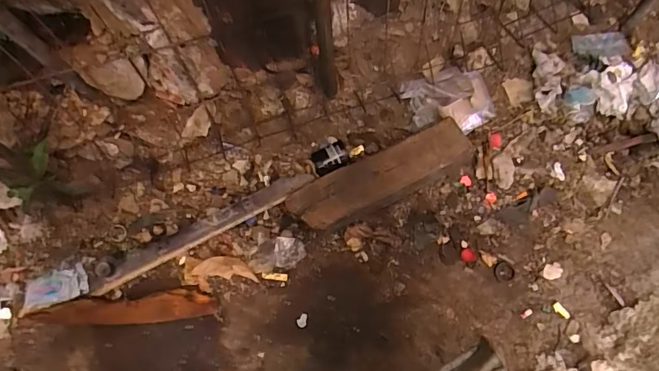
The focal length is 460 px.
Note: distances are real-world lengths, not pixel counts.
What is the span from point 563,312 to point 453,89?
22.45 inches

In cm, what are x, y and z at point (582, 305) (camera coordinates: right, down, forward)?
(57.6, 27.2, 104.9)

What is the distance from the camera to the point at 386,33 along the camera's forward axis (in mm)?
1110

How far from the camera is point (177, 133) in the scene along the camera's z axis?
1.077m

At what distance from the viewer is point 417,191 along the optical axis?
1145mm

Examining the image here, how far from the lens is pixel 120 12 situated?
791 mm

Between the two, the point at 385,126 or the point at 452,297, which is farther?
the point at 385,126

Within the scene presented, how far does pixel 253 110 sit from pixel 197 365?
0.602 metres

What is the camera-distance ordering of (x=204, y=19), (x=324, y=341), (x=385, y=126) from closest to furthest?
(x=204, y=19) < (x=324, y=341) < (x=385, y=126)

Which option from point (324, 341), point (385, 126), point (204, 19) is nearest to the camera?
point (204, 19)

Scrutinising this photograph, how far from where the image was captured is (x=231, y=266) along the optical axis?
1079 mm

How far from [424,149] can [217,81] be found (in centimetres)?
50.2

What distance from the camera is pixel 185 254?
1101 mm

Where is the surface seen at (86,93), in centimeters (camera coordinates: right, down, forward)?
(-51.6, -19.6, 98.1)

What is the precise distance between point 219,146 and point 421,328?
0.646 m

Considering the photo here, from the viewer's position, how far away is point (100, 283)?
101.9cm

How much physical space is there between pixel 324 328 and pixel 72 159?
68.2cm

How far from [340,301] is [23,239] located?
772 millimetres

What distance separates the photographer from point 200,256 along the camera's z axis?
1106 mm

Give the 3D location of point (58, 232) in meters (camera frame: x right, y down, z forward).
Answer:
(-0.648, 0.111, 1.105)

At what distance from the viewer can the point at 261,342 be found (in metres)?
1.032
